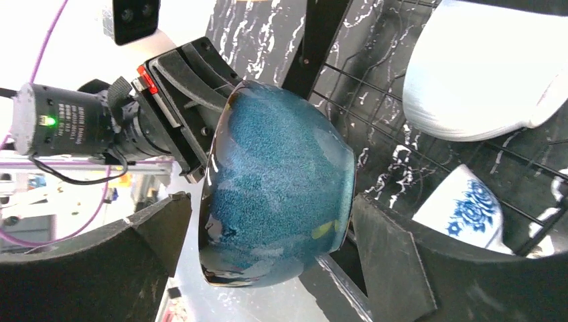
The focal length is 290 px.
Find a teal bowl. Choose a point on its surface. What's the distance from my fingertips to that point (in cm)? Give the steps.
Where the fingertips would meet: pixel (269, 198), depth ≈ 14.9 cm
Teal bowl: pixel (278, 184), depth ≈ 12.8 cm
Forward = object depth − fingertip depth = 12.8 − 14.9 = -2.1 cm
Right of the fingertips ≈ 0.5 cm
Down from the fingertips ≈ -0.8 cm
Total distance = √(forward² + right² + down²) = √((-2.1)² + 0.5² + (-0.8)²) = 2.3 cm
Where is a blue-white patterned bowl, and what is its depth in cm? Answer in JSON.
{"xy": [460, 211], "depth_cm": 18.0}
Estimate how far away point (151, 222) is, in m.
0.104
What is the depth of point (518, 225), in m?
0.238
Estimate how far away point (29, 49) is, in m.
0.541
